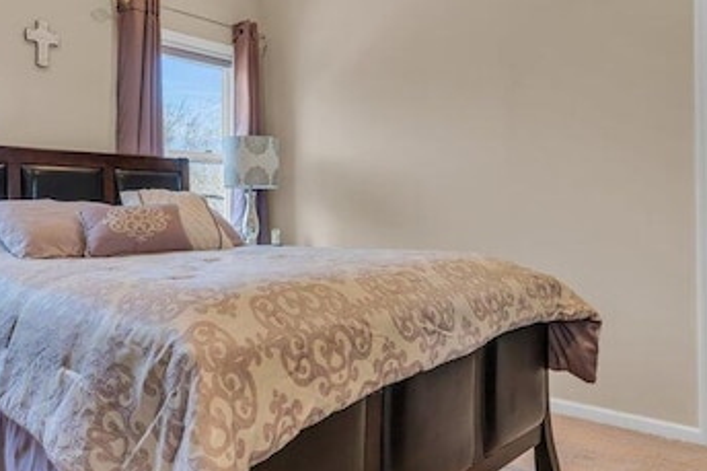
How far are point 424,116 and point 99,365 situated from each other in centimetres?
286

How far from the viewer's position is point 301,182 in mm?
4387

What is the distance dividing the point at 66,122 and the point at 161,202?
0.89 meters

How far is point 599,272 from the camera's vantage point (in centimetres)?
326

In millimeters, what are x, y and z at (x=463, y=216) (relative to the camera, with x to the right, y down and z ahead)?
(616, -116, 3658)

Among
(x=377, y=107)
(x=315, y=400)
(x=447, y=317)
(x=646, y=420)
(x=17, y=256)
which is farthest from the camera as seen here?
(x=377, y=107)

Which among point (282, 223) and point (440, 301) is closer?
point (440, 301)

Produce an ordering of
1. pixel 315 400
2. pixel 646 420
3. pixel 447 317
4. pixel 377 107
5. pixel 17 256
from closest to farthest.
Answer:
1. pixel 315 400
2. pixel 447 317
3. pixel 17 256
4. pixel 646 420
5. pixel 377 107

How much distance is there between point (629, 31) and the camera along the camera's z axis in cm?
311

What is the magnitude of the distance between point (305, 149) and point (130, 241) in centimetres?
206

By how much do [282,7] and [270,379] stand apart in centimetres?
377

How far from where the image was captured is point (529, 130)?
11.2ft

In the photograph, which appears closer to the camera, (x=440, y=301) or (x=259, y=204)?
(x=440, y=301)

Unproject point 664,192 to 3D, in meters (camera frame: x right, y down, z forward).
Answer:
(1.43, -0.21, 3.07)

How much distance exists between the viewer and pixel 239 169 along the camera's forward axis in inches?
153

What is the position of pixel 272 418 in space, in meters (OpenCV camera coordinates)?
(-0.17, 0.36, 1.21)

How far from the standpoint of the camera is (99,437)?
4.11ft

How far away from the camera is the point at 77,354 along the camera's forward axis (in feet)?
4.48

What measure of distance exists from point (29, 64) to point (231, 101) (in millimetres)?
1549

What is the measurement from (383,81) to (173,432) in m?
3.16

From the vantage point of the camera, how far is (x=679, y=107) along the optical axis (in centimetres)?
301

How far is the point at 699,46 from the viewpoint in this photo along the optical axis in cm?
294

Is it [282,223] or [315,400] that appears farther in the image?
[282,223]
